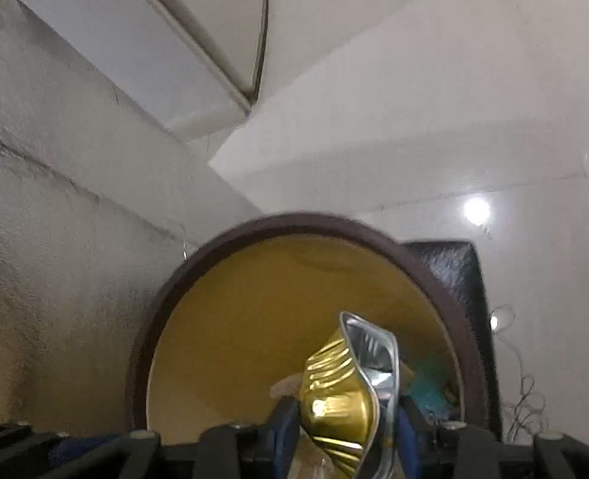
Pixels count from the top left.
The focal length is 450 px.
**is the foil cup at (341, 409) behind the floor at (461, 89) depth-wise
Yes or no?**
no

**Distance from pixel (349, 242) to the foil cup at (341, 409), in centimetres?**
about 16.5 cm

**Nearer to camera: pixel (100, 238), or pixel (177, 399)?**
pixel (177, 399)

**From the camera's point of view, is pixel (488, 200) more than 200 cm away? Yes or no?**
no

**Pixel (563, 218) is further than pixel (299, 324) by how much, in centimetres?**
about 27.0 cm

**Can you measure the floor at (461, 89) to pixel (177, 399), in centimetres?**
about 82.5 cm

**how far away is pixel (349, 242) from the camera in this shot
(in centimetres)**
about 28.4 cm

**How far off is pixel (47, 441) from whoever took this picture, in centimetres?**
about 18.0 cm

